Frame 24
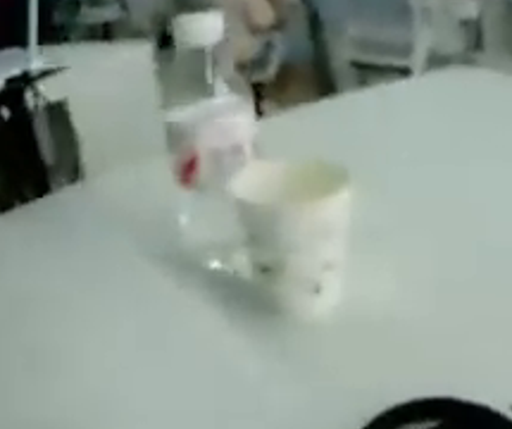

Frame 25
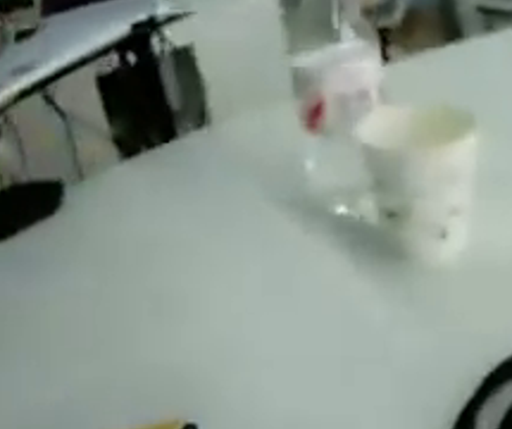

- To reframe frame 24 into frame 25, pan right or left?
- left
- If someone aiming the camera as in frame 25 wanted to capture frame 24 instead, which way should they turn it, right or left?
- right
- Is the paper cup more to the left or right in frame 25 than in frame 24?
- right
